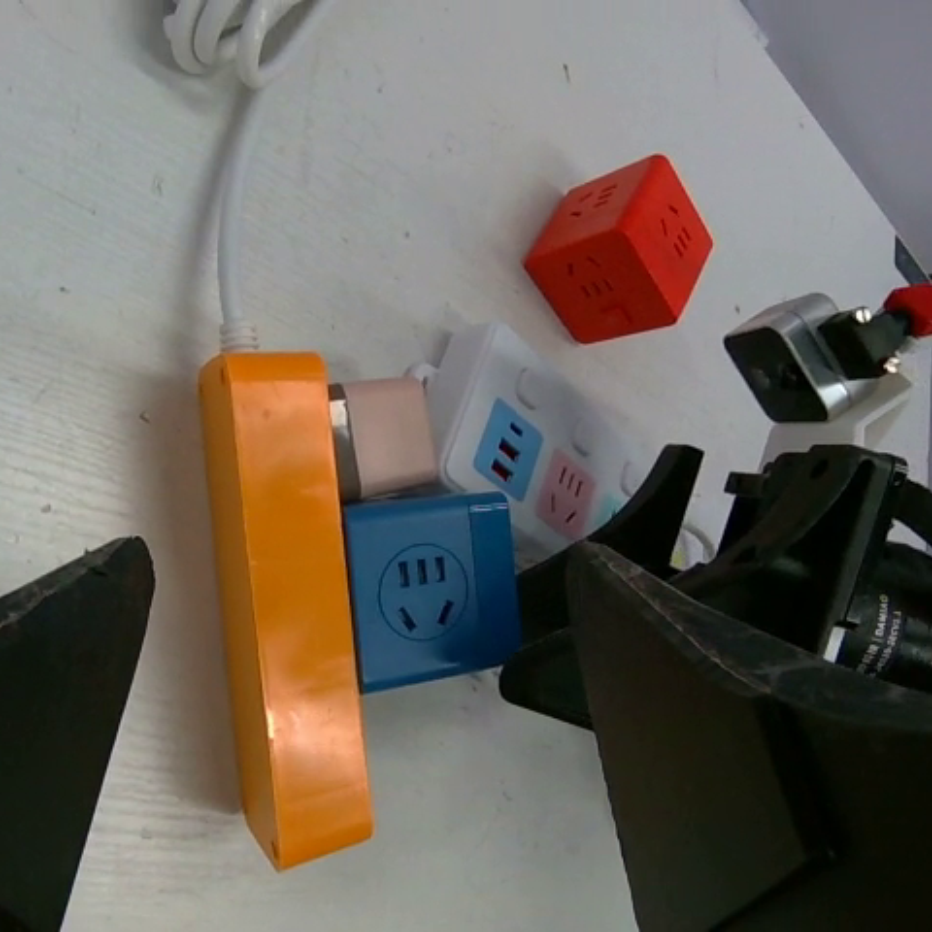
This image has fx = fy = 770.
The width across the red cube seen at (616,261) works out to 8 cm.
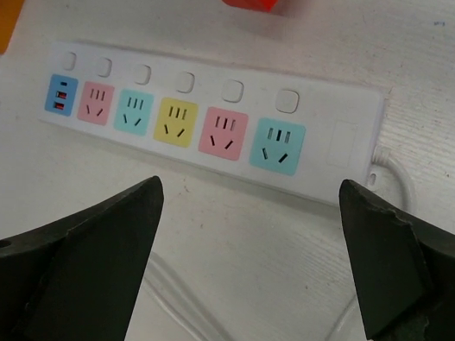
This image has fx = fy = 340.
The width across the power strip seen at (292,134) works out to 8 cm.
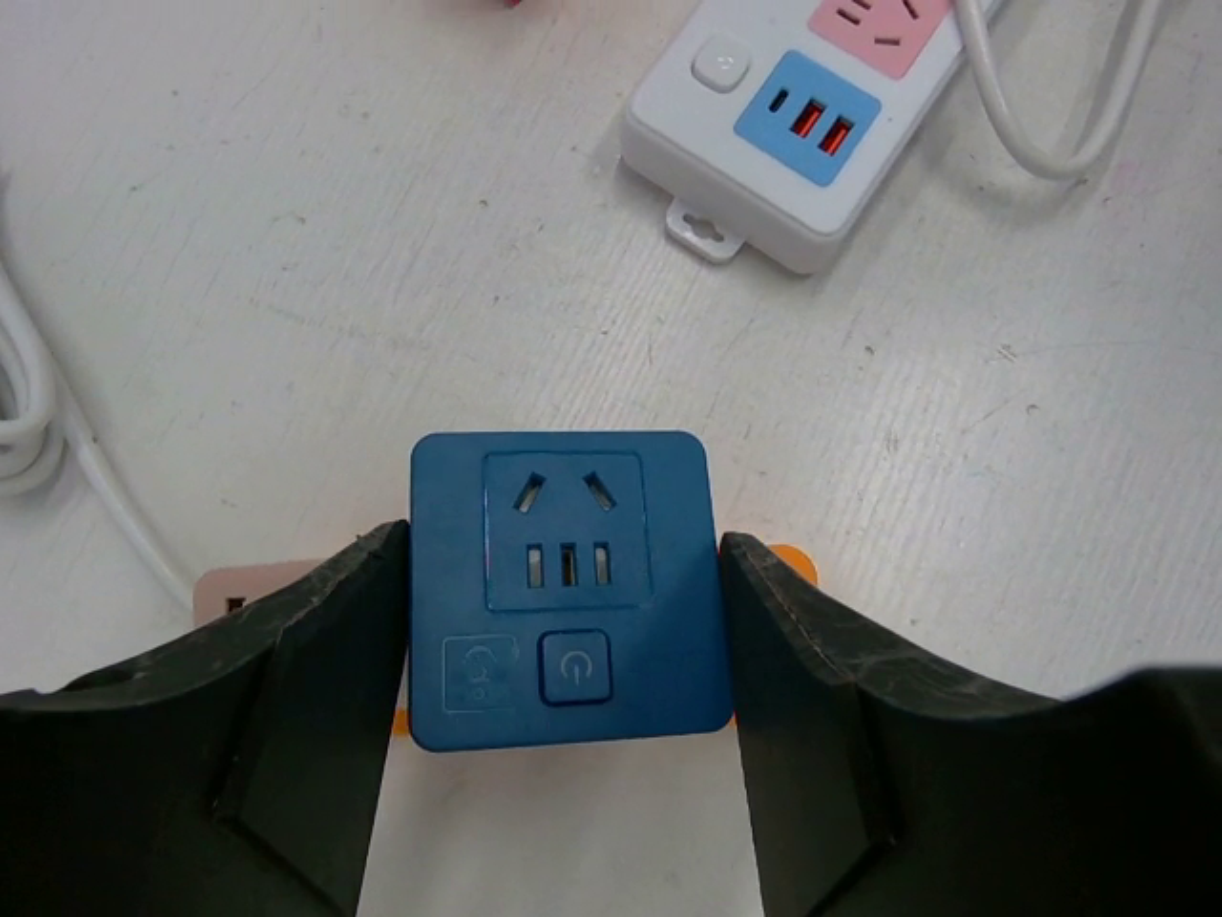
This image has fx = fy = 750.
The width across the blue cube plug seen at (569,625) works out to 6 cm.
